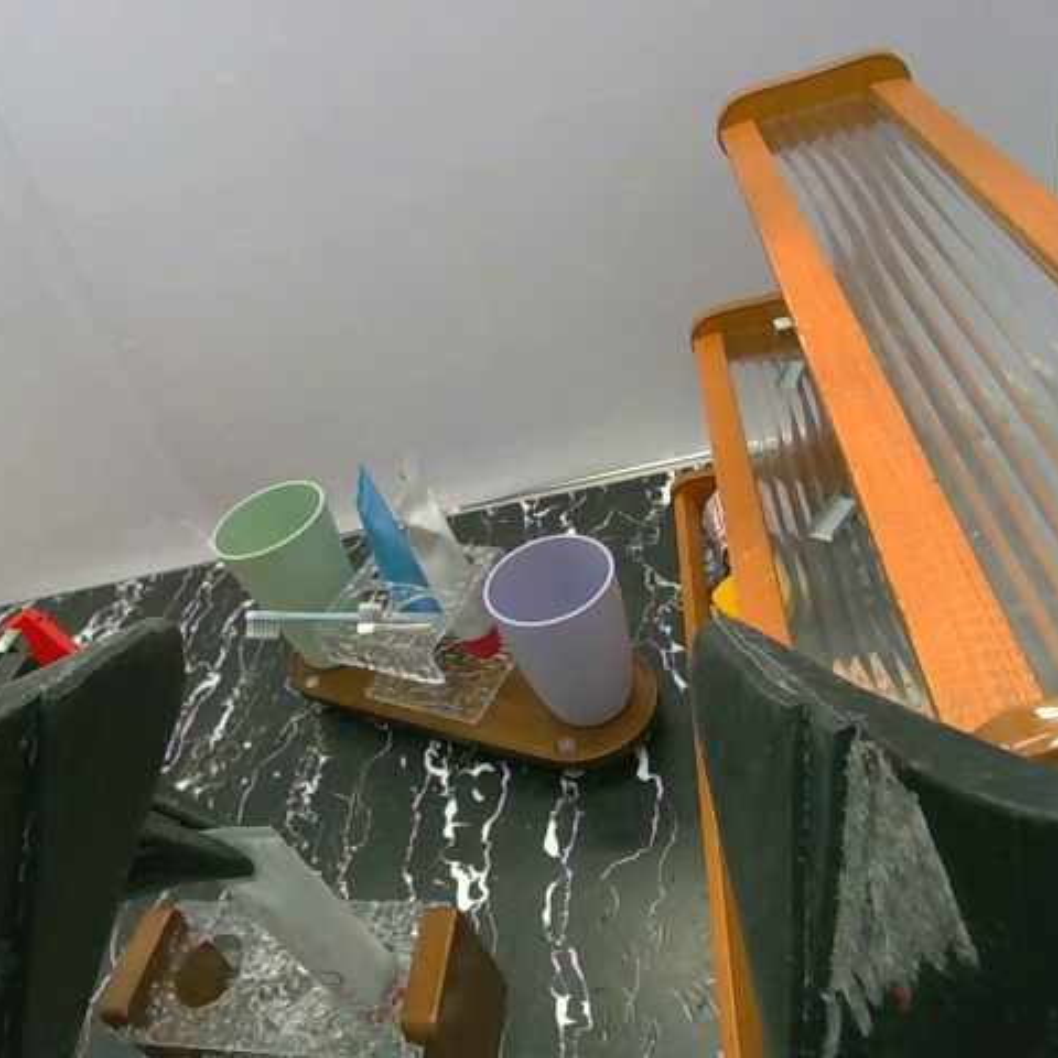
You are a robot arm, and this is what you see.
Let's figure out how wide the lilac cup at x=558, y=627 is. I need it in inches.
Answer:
About 2.7 inches.
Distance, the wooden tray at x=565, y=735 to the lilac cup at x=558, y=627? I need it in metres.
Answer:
~0.102 metres
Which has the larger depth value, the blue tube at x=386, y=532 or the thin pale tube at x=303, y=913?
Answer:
That's the blue tube.
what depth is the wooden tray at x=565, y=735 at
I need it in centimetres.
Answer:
54.4 centimetres from the camera.
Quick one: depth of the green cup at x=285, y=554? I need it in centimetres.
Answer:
Close to 59.0 centimetres.
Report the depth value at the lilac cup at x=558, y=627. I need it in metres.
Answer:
Roughly 0.477 metres.
